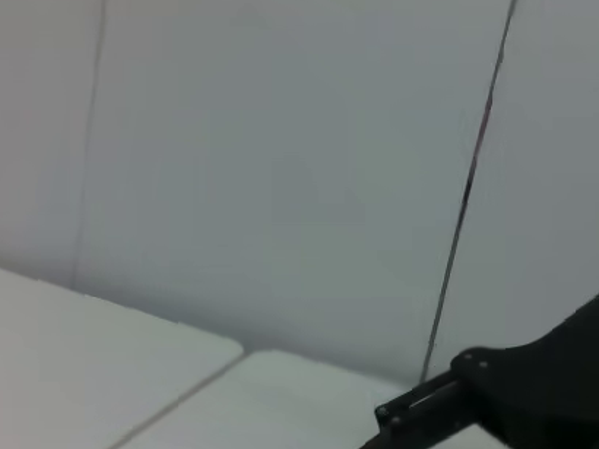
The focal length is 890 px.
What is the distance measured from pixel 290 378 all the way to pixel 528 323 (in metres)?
0.221

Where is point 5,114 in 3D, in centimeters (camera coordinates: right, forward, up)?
(-30.6, 92.5, 11.4)

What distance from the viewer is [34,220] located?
0.942 m

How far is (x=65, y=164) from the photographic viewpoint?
91.9 centimetres

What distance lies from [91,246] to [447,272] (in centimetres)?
37.1

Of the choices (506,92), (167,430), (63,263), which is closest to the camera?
(167,430)

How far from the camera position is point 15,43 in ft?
2.976

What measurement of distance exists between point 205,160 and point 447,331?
0.286m

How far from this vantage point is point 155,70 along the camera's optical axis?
87.3cm

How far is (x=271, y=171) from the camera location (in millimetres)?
859

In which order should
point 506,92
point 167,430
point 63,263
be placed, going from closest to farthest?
point 167,430 < point 506,92 < point 63,263

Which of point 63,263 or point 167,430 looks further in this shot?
point 63,263

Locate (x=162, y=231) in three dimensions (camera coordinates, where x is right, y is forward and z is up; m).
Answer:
(-0.139, 0.904, -0.007)

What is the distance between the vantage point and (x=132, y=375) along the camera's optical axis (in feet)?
2.407

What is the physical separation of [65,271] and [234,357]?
0.243m

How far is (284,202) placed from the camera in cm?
86.1

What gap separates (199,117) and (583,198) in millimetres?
361

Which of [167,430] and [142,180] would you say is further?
[142,180]

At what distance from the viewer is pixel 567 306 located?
800 millimetres

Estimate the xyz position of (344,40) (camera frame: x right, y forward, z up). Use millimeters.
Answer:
(40, 816, 165)

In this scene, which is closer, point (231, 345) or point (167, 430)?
point (167, 430)

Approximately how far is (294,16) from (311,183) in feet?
0.499

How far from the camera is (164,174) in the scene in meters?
0.891
